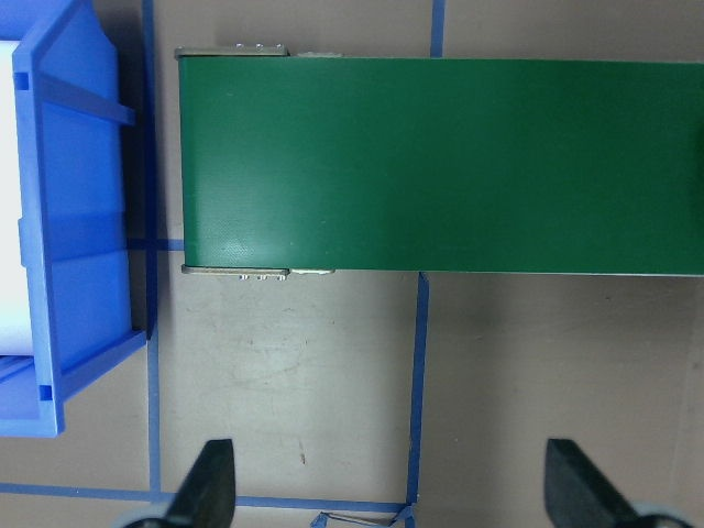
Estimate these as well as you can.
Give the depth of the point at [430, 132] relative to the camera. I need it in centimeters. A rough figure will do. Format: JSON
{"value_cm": 36}
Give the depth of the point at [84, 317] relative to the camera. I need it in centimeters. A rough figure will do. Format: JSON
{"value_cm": 37}
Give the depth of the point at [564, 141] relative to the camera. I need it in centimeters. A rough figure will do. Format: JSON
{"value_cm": 36}
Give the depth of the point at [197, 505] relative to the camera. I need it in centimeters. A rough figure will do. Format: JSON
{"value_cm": 11}
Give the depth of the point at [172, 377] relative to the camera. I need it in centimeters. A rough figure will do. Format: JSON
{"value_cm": 46}
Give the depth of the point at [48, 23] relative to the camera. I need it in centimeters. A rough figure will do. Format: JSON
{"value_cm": 32}
